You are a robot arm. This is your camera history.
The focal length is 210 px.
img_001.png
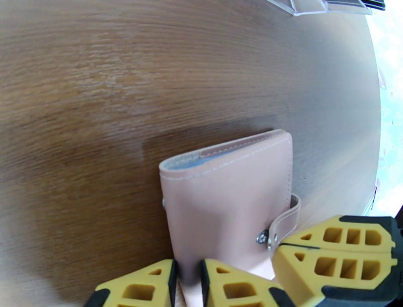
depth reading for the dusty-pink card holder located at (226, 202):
0.083m
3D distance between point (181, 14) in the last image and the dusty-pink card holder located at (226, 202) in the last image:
0.082m
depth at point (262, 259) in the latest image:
0.105m
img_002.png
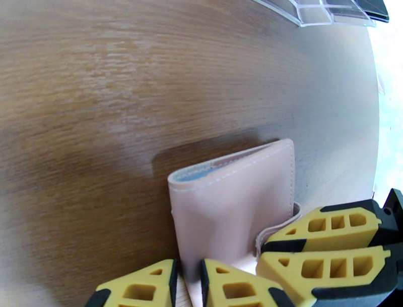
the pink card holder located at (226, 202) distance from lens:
0.083m
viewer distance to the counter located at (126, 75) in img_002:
0.069m
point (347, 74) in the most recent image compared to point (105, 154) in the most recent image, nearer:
point (105, 154) in the most recent image
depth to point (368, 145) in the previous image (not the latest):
0.246m
